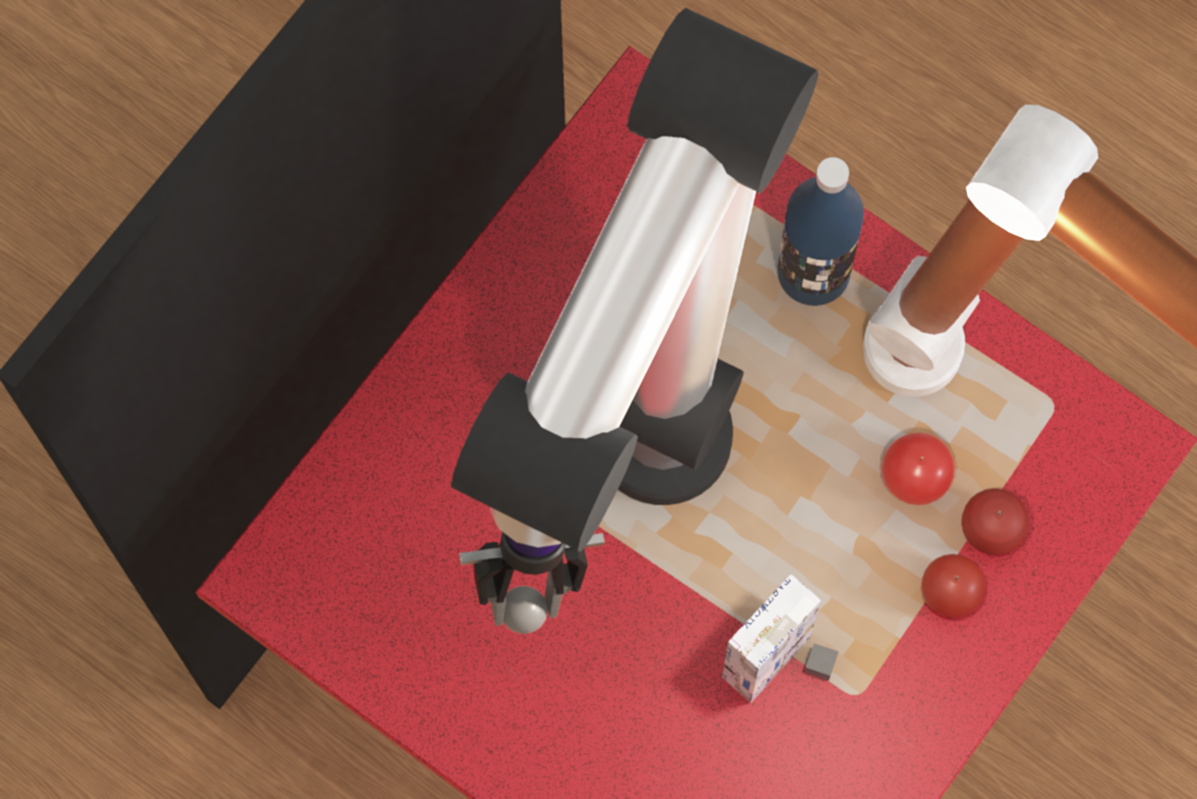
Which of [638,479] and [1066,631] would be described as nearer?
[638,479]

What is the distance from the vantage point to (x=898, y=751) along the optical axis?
3.244 metres

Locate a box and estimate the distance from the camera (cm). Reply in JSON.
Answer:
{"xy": [771, 638], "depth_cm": 309.3}

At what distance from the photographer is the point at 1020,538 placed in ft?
10.682

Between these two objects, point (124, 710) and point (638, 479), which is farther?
point (124, 710)

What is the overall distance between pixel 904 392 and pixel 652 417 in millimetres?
331

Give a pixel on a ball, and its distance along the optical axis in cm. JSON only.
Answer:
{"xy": [525, 609], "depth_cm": 288.9}

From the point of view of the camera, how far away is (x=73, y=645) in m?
4.232

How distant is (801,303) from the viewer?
3.370m

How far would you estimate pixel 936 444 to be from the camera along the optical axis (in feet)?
10.715

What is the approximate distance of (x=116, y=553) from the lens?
132.95 inches

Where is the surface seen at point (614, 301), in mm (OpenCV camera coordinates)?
(13, -78, 2611)

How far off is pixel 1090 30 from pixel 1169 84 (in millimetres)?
130

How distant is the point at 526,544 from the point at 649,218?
0.330 metres

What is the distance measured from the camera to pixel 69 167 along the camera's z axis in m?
4.410

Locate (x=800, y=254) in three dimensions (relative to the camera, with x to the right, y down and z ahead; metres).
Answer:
(0.200, -0.144, 3.229)

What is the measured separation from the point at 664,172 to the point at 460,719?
33.63 inches

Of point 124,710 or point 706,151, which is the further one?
point 124,710

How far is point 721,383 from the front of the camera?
10.247ft
